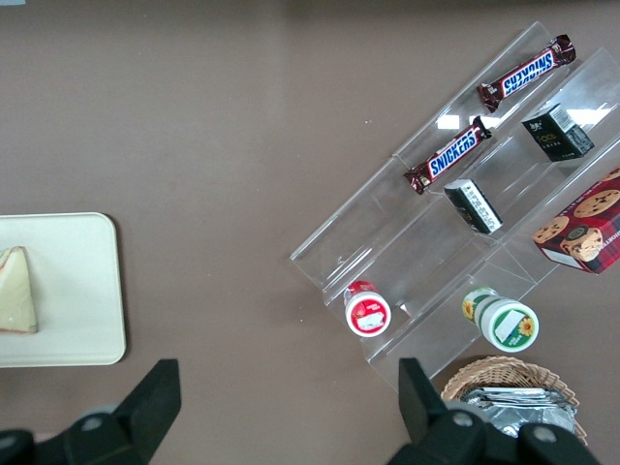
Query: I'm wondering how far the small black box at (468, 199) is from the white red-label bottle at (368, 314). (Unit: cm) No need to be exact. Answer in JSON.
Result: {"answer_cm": 18}
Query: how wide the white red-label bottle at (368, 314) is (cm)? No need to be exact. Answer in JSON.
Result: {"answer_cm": 5}
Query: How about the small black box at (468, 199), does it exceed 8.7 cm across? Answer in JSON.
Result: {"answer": false}
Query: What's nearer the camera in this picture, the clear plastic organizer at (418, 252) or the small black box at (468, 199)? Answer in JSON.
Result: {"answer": "small black box"}
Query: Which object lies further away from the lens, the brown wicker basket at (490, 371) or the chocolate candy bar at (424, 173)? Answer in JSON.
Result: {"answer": "brown wicker basket"}
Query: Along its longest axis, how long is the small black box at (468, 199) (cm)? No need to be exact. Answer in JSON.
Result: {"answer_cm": 8}
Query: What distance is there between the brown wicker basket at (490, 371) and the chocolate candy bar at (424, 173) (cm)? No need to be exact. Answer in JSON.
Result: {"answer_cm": 35}
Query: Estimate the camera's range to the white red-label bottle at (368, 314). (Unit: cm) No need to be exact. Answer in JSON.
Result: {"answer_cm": 43}
